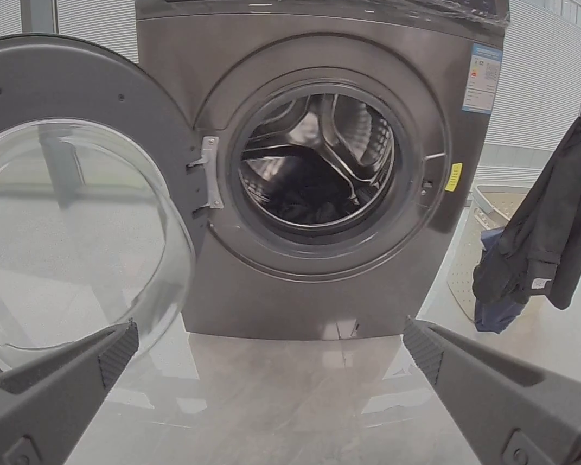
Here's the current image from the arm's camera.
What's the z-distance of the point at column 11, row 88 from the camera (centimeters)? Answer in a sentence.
The point at column 11, row 88 appears at a camera distance of 15.2 centimeters.
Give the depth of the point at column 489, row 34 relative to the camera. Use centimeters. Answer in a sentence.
The distance from the camera to the point at column 489, row 34 comes out to 32.1 centimeters.
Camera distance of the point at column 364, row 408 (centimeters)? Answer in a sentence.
The distance between the lens and the point at column 364, row 408 is 58.8 centimeters.
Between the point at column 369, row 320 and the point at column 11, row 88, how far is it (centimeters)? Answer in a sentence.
The point at column 369, row 320 lies at a distance from the point at column 11, row 88 of about 76.5 centimeters.
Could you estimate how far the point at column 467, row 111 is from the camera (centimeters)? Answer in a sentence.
The distance between the lens and the point at column 467, row 111 is 39.6 centimeters.
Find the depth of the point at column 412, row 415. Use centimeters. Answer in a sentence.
Along the camera's viewing axis, the point at column 412, row 415 is 57.0 centimeters out.
